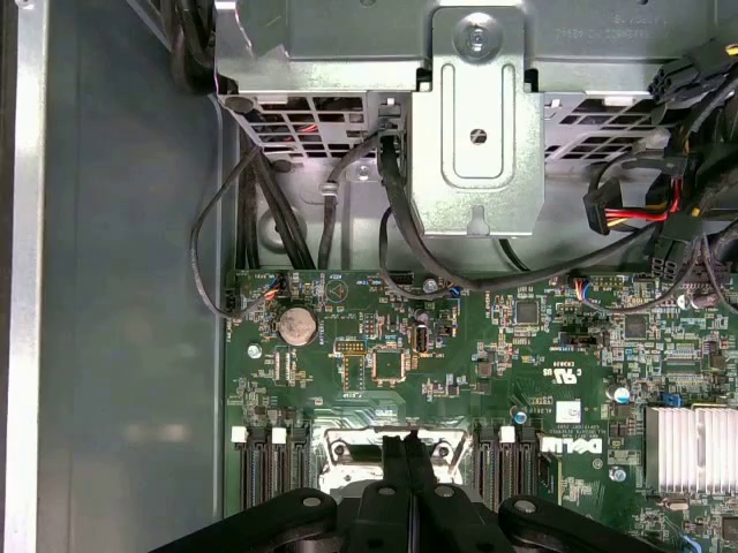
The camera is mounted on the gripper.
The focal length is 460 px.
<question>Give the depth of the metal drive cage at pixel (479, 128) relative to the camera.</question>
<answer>165 millimetres.</answer>
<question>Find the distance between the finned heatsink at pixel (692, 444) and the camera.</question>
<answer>232 millimetres.</answer>
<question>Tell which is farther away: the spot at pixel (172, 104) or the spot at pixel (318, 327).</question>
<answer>The spot at pixel (318, 327).</answer>
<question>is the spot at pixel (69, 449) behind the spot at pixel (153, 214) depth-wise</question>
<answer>No.</answer>
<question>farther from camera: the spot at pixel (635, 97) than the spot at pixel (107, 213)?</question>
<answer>Yes.</answer>
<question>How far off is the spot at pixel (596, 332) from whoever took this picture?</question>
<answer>243 millimetres.</answer>
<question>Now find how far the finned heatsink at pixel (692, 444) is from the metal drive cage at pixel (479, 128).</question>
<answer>200 millimetres.</answer>
